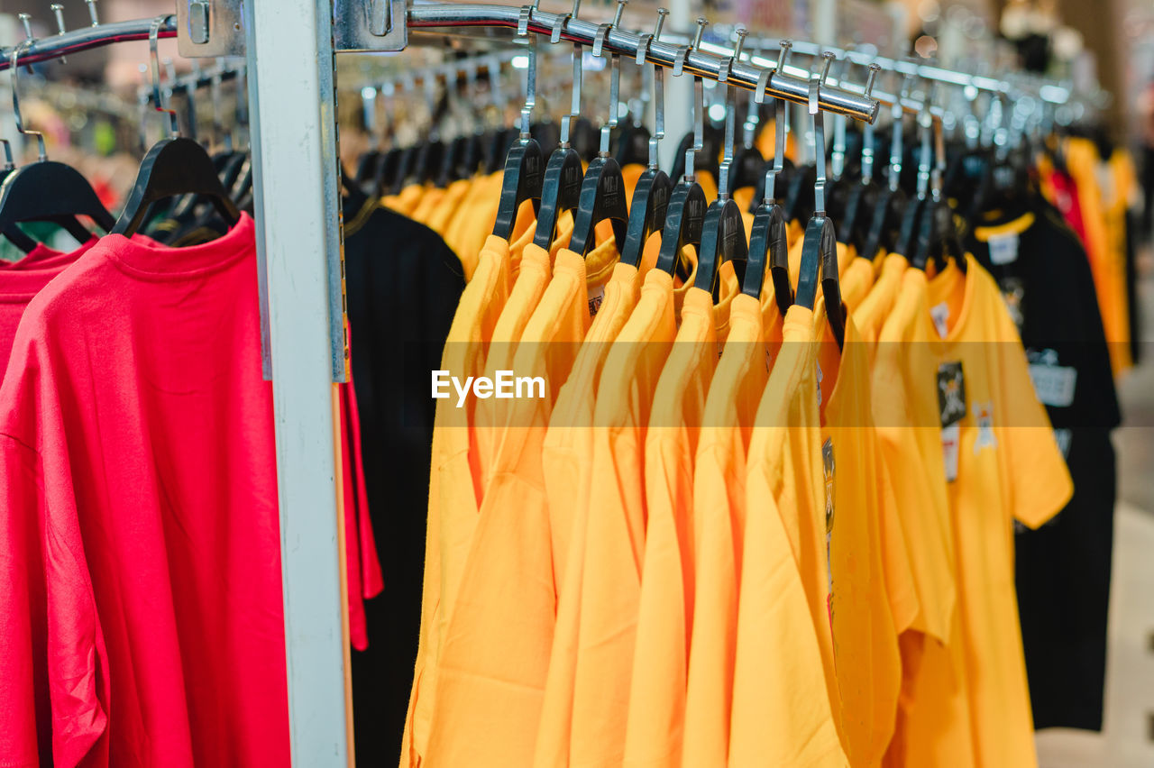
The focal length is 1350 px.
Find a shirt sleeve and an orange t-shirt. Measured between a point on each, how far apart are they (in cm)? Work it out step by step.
Shirt sleeve: pixel (1029, 436), depth ≈ 152.4 cm
Orange t-shirt: pixel (452, 487), depth ≈ 113.0 cm
Gap in the image plane ≈ 61.4 cm
Depth gap = 152.4 − 113.0 = 39.4 cm
Total distance = √(gap in the image plane² + depth gap²) = √(61.4² + 39.4²) = 73.0 cm
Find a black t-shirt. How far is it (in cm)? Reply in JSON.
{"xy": [395, 442], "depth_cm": 146.7}
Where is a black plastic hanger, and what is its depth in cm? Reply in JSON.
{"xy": [822, 230], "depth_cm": 119.3}
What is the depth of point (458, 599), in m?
1.090
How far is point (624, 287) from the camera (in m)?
1.143
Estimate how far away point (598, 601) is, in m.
1.078
